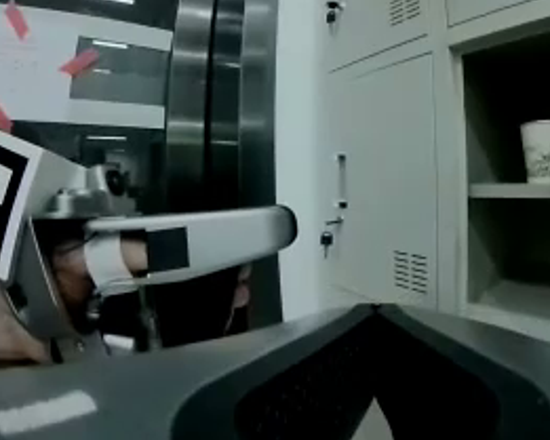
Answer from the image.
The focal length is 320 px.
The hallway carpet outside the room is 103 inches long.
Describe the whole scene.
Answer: The view looks past a dark gripper body toward pale metal cabinets with keys in their locks and open shelves on the right. On the left, a person's hand is partly visible behind a pale, rounded device with a black square on it. Behind that is a dark reflective surface with papers and red tape on it.
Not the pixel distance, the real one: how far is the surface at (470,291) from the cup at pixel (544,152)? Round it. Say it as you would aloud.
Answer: twenty-seven centimetres
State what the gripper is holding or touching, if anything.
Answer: The gripper doesn't appear to be holding or touching any object.
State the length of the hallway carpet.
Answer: The hallway carpet is 103 inches long.
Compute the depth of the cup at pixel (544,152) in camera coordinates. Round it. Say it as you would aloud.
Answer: thirty-one centimetres
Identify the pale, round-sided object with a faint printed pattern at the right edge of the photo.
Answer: It looks like a paper cup.
